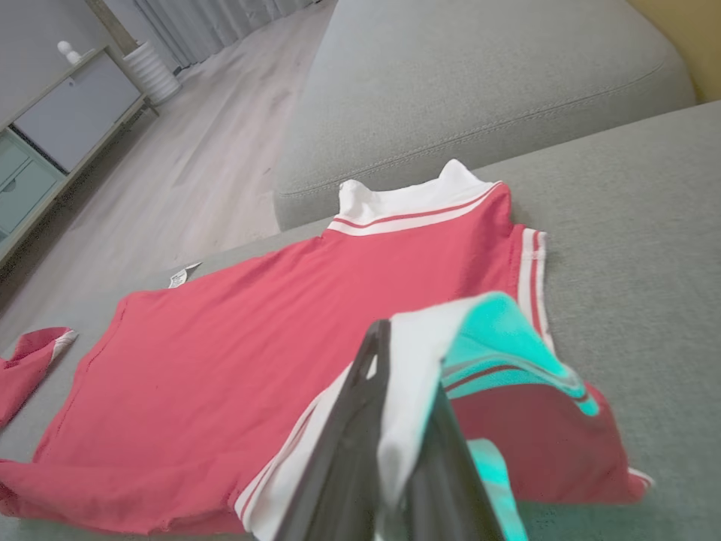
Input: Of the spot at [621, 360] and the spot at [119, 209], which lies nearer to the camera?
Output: the spot at [621, 360]
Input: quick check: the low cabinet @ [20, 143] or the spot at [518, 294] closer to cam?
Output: the spot at [518, 294]
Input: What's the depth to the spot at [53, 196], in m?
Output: 1.98 m
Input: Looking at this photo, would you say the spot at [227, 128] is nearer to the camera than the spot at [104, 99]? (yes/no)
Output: yes
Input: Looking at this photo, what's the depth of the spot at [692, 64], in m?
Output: 0.40 m
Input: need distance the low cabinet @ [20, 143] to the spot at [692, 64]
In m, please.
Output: 2.57 m
